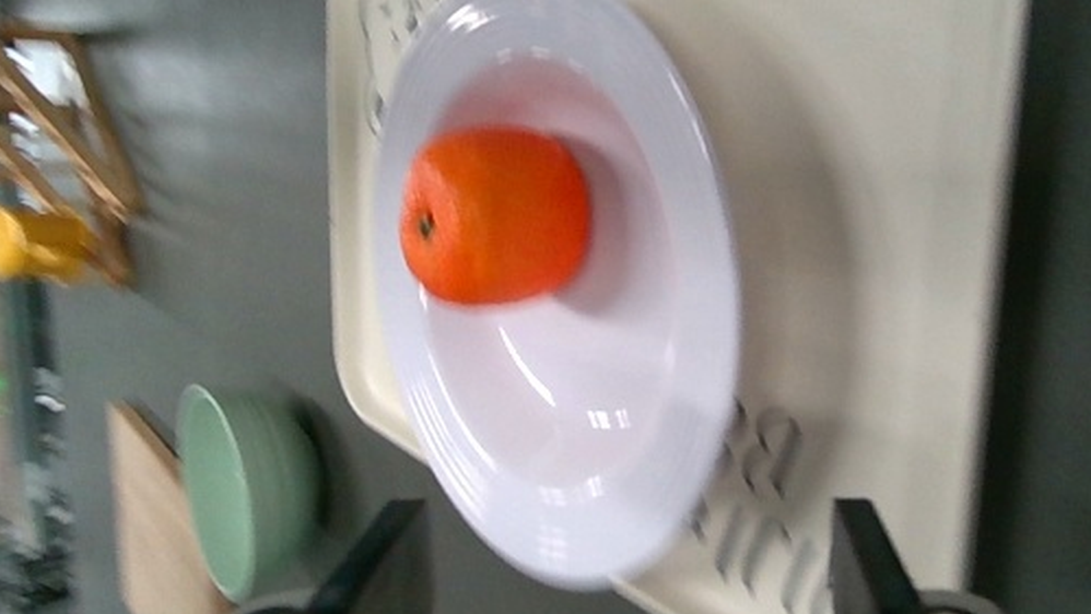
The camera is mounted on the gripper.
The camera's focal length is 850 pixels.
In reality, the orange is 6.7 centimetres wide.
